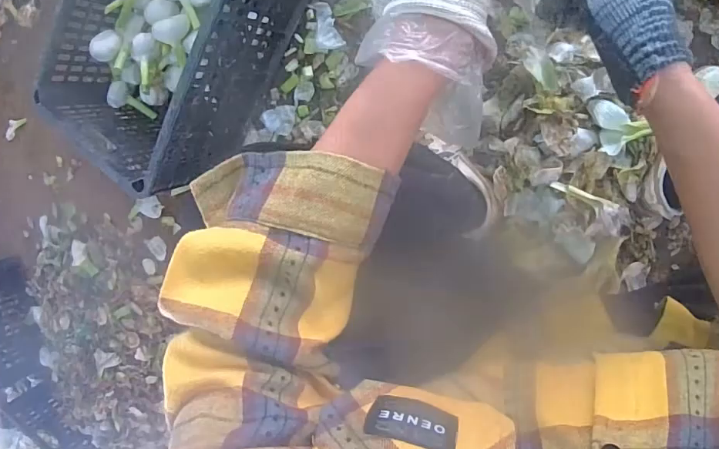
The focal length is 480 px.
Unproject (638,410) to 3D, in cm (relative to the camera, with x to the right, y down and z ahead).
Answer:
(14.1, 10.3, 20.5)

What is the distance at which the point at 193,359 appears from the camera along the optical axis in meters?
0.26

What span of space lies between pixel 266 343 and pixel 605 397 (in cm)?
18.3

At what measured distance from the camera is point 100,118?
64.8cm

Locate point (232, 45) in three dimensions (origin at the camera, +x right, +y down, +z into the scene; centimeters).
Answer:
(-17.2, -23.1, 58.0)

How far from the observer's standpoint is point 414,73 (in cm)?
26.0

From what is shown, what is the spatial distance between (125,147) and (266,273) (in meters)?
0.50

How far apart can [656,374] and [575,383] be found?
0.05m

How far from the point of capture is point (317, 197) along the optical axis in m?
0.26

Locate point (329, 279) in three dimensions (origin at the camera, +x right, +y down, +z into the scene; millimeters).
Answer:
(-18, 33, 278)

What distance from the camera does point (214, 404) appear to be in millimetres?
236

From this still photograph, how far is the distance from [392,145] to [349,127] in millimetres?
27

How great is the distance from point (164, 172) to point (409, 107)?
43.2 centimetres

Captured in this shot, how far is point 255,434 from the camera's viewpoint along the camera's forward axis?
0.715 ft

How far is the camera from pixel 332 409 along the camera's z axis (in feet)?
0.82

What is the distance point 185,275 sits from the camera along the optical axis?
10.42 inches

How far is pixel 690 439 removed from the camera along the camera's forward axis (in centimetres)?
18.1
